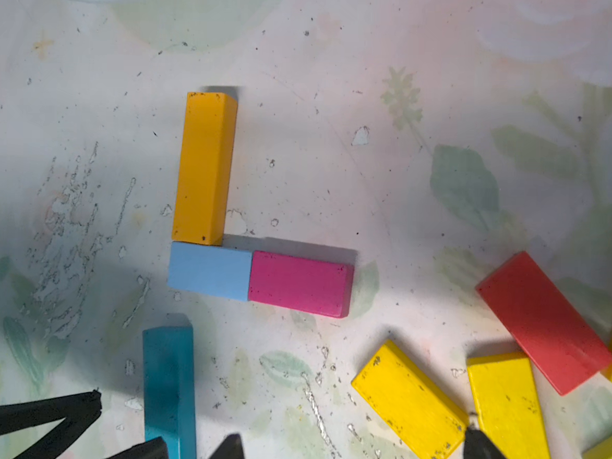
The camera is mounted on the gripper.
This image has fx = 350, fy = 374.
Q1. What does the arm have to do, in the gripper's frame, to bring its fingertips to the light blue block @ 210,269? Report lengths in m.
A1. Using the gripper's own axes, the move from the fingertips to the light blue block @ 210,269 is 0.085 m to the left, 0.026 m down and 0.128 m forward.

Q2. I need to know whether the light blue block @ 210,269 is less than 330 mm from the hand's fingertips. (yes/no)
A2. yes

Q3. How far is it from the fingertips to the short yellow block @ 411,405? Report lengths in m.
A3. Approximately 0.102 m.

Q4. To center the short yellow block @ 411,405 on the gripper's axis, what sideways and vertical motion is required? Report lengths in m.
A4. Move 0.036 m to the right and 0.067 m down.

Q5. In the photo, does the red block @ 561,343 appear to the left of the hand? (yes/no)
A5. no

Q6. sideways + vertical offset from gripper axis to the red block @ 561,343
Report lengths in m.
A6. To center the red block @ 561,343 on the tool axis, the gripper moves 0.102 m to the right and 0.026 m down.

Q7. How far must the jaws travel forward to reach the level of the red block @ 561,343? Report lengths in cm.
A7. Around 6.7 cm to go.

